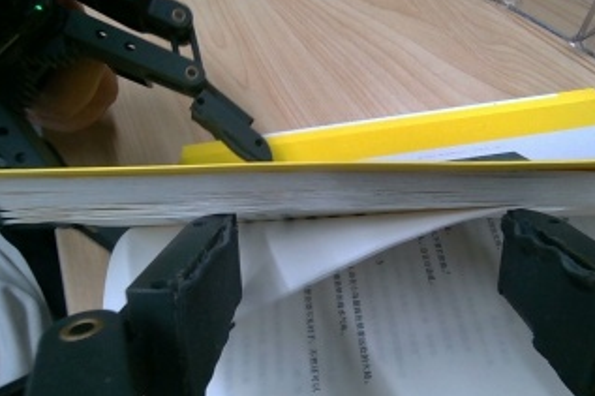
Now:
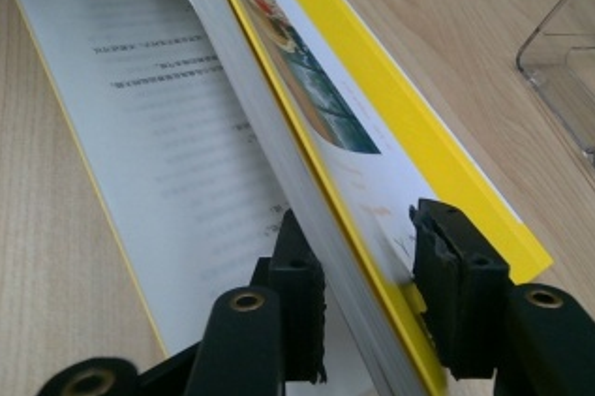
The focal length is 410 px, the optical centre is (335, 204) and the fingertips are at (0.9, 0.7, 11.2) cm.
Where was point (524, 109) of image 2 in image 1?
[505, 30]
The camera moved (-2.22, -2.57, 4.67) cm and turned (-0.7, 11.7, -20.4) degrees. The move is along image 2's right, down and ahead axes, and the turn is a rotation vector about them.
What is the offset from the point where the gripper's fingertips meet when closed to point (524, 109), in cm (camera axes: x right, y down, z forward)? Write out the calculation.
Same point in image 1: (505, 30)
Lens distortion: small
Corrected for the turn = (505, 30) rotated by (0.7, -11.7, 20.4) degrees = (462, 88)
Shift in x = 462 - 524 = -62 px
Pixels from centre = 462 - 335 = 127 px
Depth = (focal length * move right - pixels from centre * move ahead) / shift = (410 * (-2.22) - 127 * 4.67) / (-62) = (-910.2 - 593.09) / (-62) = -1503.29 / (-62) = 24.2 cm
Right of the camera = (x - centre x) * depth / focal length = (524 - 335) * 24.2 / 410 = 11.2 cm
Down from the camera = (y - centre y) * depth / focal length = (109 - 204) * 24.2 / 410 = -5.6 cm
From the fingertips = (right, down, depth) - fingertips = (11.2, -5.6, 24.2) - (0.9, 0.7, 11.2) = (10.3, -6.3, 13.0) cm
Between the fingers? no
